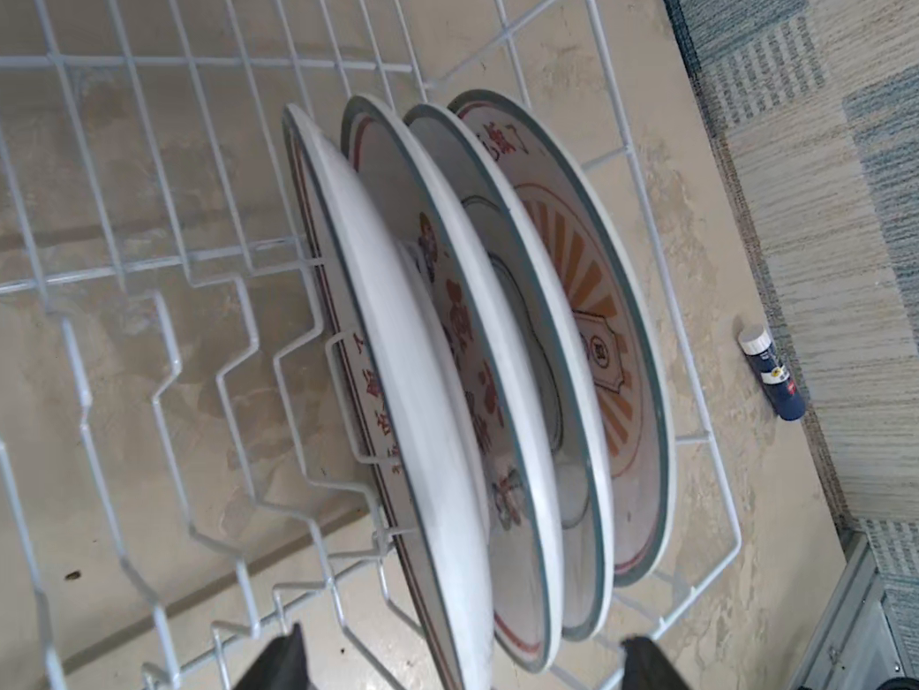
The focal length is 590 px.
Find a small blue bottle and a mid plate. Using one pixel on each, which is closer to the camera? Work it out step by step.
Small blue bottle: pixel (771, 369), depth ≈ 55.7 cm
Mid plate: pixel (400, 369), depth ≈ 12.6 cm
Compare the depths: 12.6 < 55.7
Closer to the camera: mid plate
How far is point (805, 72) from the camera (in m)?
0.564
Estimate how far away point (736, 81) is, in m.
0.610
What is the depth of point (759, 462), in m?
0.553
